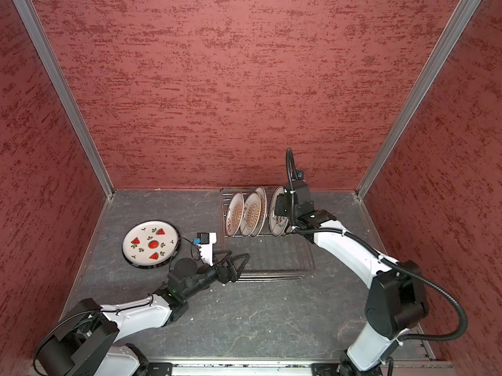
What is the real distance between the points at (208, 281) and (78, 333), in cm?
32.2
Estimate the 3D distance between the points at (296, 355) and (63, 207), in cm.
91.4
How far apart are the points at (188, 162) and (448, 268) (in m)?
0.987
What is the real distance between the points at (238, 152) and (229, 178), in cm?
15.4
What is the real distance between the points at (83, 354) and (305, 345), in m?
0.644
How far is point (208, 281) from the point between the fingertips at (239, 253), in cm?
13.4
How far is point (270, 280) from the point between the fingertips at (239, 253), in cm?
22.7
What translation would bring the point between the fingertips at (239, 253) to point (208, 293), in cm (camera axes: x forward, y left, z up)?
13.2, 10.2, -16.0
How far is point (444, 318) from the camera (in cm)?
80.7
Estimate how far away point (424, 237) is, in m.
0.890
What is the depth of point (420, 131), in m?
0.924
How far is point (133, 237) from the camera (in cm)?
103.3
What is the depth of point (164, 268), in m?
0.977
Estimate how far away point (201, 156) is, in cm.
113.2
